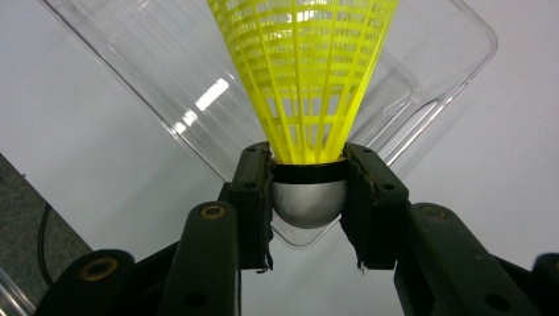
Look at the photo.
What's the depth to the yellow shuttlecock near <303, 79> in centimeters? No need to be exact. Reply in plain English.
It's about 8 centimeters away.
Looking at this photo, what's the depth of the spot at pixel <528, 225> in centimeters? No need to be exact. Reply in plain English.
About 22 centimeters.
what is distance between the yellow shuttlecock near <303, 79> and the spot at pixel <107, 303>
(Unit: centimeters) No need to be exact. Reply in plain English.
The distance is about 7 centimeters.
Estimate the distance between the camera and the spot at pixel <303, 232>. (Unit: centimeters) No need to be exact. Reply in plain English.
I'd estimate 21 centimeters.
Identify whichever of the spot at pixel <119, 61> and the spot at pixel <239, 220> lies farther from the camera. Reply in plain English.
The spot at pixel <119, 61> is deeper.
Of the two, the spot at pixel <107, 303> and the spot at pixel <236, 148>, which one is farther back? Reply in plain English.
That's the spot at pixel <236, 148>.
